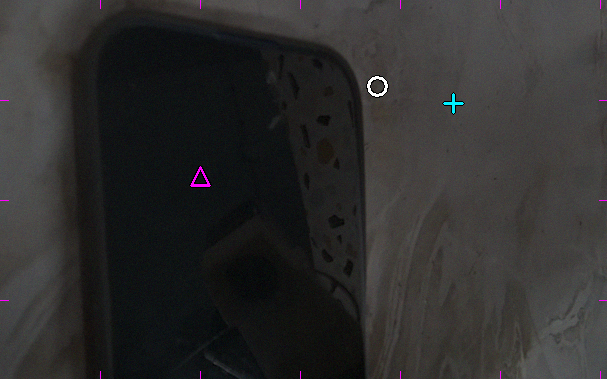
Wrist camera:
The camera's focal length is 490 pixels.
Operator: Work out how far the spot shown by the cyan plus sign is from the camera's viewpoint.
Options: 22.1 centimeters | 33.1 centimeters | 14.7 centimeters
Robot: 22.1 centimeters
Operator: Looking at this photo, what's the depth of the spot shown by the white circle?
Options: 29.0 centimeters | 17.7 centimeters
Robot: 17.7 centimeters
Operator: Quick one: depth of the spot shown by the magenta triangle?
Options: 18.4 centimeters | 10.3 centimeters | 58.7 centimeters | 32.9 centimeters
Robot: 10.3 centimeters
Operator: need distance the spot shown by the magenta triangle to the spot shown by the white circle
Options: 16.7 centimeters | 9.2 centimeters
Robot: 9.2 centimeters
